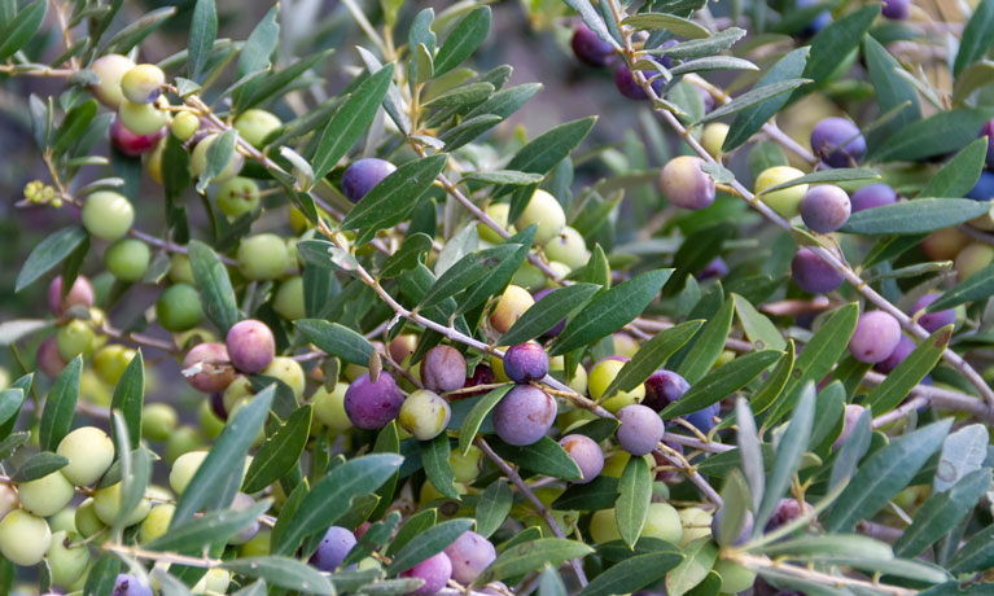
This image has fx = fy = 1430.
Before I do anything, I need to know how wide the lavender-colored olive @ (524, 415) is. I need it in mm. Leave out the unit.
15
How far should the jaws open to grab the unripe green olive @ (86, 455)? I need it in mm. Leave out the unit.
15
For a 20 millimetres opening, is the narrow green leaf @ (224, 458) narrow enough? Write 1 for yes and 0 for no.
1
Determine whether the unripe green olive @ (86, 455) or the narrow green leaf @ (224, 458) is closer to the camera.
narrow green leaf
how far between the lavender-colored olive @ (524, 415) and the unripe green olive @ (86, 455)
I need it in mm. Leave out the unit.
120
